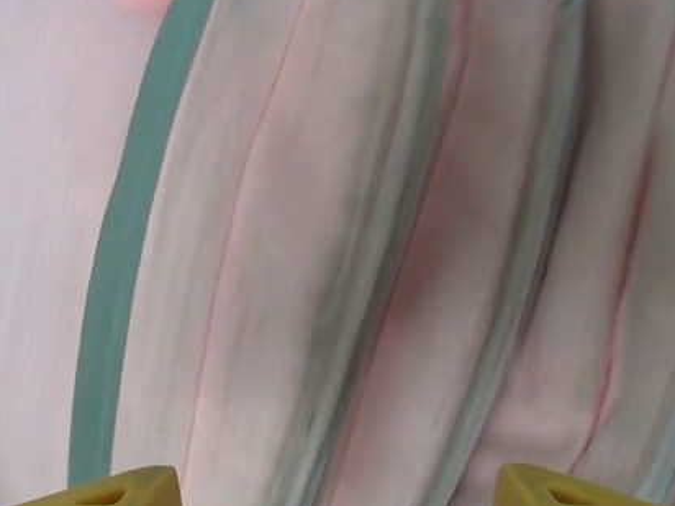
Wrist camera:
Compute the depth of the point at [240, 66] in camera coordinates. approx. 0.138 metres
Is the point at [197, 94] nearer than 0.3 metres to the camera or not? yes
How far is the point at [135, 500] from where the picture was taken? approx. 0.078 metres
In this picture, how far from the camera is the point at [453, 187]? approx. 0.158 metres
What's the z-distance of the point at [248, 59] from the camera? approx. 0.138 metres
